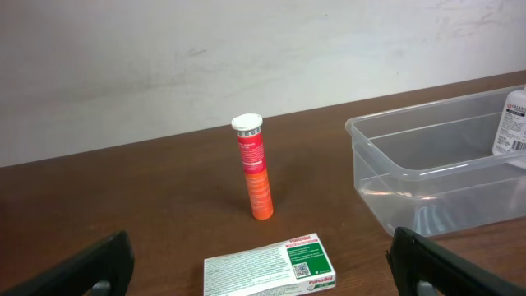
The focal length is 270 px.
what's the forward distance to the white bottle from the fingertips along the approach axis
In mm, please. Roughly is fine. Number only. 257
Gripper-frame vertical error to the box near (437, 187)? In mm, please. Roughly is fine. down by 67
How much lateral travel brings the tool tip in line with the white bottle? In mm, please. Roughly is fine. right by 334
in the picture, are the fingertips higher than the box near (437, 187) no
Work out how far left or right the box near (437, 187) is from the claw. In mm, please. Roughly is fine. right by 160
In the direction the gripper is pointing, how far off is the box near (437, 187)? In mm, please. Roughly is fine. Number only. 132
